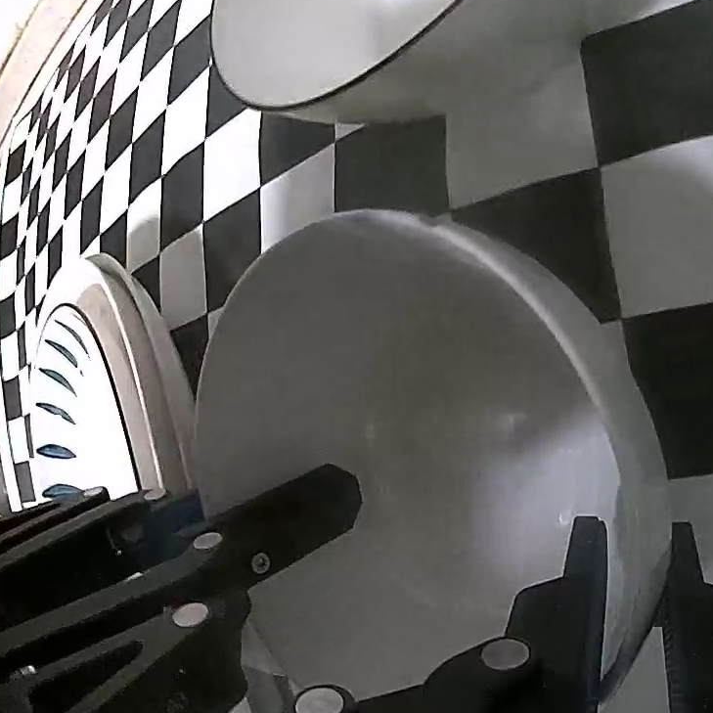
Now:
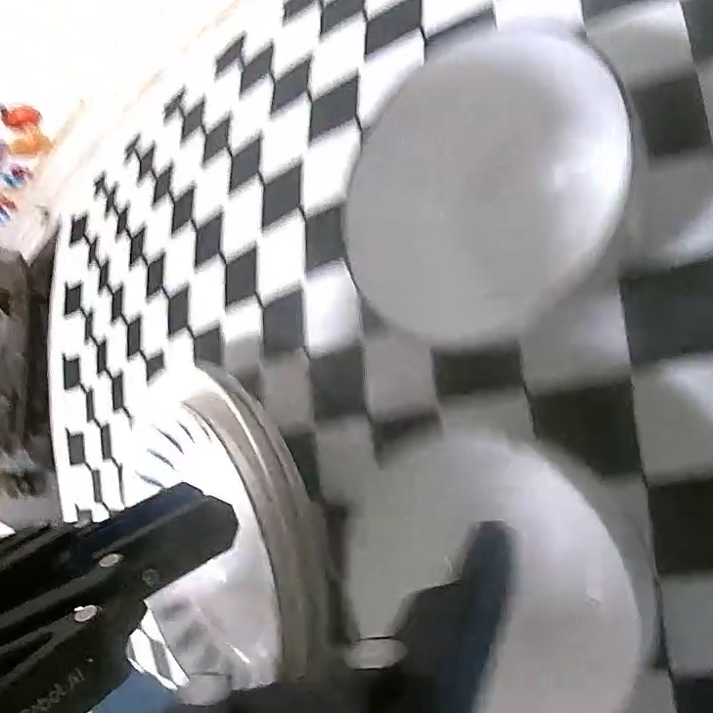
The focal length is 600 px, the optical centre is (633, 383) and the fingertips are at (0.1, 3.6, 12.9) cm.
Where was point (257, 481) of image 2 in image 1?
[129, 377]
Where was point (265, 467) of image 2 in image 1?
[133, 356]
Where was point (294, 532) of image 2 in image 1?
[163, 437]
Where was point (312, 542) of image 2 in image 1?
[183, 448]
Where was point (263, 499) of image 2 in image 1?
[132, 397]
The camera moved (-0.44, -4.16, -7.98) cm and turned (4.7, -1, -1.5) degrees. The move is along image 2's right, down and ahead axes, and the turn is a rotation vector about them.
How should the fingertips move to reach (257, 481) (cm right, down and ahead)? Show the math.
Match in image 1: (129, 377)
Lens distortion: too large to triangulate
Depth ≈ 26.6 cm
Right of the camera ≈ -19.7 cm
Down from the camera ≈ 5.2 cm
Offset = (right, down, depth) − fingertips = (-19.7, 5.2, 26.6) − (0.1, 3.6, 12.9) = (-19.8, 1.6, 13.7) cm
If I closed now, would that point be between the fingertips? no
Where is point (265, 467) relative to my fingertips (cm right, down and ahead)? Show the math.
Match in image 1: (133, 356)
Lens distortion: too large to triangulate
Depth ≈ 27.1 cm
Right of the camera ≈ -19.4 cm
Down from the camera ≈ 4.5 cm
Offset = (right, down, depth) − fingertips = (-19.4, 4.5, 27.1) − (0.1, 3.6, 12.9) = (-19.5, 0.9, 14.2) cm
If I closed now, would that point be between the fingertips? no
